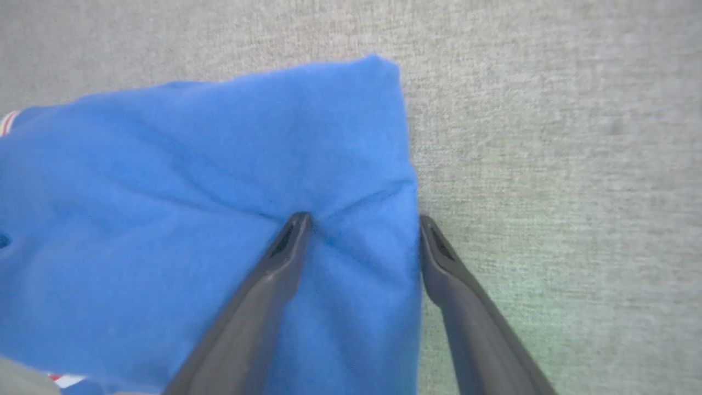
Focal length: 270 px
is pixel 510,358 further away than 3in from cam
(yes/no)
no

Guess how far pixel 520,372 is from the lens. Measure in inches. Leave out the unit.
2.1

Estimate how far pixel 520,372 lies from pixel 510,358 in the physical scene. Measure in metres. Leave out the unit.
0.003

